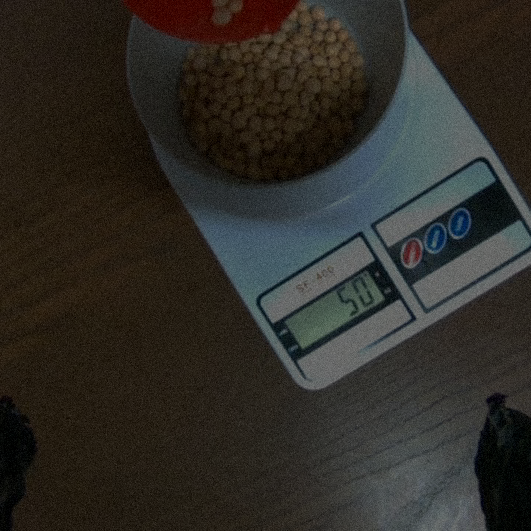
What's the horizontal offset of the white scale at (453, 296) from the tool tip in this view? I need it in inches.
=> right by 4.1 inches
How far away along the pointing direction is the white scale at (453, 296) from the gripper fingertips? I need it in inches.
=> 5.8 inches
